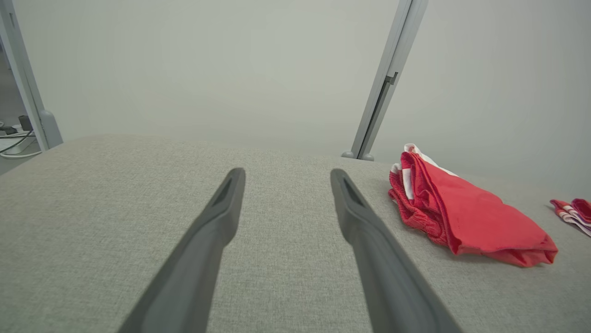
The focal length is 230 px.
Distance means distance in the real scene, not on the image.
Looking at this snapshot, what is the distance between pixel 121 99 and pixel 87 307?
27.17 inches

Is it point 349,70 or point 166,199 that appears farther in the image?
point 349,70

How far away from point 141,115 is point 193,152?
0.46 meters

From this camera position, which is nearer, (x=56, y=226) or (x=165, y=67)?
(x=56, y=226)

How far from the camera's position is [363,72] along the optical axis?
0.63 meters

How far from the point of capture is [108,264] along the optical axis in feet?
0.61

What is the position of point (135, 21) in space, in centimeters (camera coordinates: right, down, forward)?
(-41.1, -35.5, 56.4)

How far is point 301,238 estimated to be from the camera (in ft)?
0.79

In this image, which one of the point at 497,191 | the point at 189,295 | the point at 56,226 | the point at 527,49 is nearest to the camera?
the point at 189,295

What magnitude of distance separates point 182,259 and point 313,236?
0.20 metres

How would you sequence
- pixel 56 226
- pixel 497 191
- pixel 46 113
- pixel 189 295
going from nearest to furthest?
pixel 189 295 < pixel 56 226 < pixel 497 191 < pixel 46 113

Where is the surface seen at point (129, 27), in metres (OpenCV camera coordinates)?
(-0.432, -0.344, 0.569)

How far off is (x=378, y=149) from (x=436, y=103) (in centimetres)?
21.5

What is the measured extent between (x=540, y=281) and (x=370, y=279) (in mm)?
322

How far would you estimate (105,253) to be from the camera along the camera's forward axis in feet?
0.64

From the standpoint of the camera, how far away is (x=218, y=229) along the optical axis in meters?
0.07

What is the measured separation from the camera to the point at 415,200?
27.2cm

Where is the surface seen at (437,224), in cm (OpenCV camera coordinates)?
(16.2, 7.4, 25.4)

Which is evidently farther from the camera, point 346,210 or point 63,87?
point 63,87

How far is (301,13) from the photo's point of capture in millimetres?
560

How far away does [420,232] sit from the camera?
0.896 feet

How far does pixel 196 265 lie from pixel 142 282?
168 millimetres

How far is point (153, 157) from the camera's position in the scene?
346 mm
